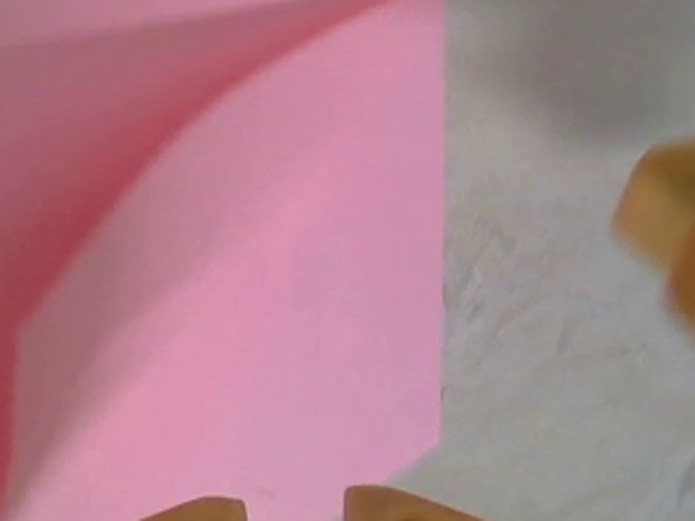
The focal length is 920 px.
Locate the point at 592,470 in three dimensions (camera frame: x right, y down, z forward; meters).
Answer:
(0.067, 0.057, 0.263)

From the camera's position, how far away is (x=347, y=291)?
0.509 feet

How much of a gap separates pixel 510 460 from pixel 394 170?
98 mm

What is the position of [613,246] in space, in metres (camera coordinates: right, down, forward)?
(0.063, -0.004, 0.224)

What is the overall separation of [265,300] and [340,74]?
0.118ft

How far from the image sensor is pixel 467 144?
0.543 feet

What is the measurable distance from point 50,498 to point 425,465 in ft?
0.298

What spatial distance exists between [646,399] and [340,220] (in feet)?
0.530

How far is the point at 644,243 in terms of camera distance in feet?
0.492

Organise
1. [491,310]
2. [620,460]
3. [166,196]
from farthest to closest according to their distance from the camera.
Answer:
[620,460], [491,310], [166,196]

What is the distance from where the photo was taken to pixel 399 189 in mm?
156

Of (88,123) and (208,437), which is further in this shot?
(208,437)

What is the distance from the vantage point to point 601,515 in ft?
0.923

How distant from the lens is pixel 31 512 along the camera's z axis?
122 millimetres

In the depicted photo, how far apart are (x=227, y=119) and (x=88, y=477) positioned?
0.053m

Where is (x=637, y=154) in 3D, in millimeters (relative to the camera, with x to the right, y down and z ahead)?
(67, -25, 216)

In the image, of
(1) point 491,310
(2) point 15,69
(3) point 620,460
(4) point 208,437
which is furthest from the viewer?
(3) point 620,460

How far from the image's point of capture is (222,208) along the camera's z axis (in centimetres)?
12.8

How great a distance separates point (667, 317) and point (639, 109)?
7.9 centimetres

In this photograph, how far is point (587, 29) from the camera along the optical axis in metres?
0.182

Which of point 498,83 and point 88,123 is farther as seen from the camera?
point 498,83

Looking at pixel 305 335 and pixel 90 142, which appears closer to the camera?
pixel 90 142

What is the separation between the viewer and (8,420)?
11.4 cm
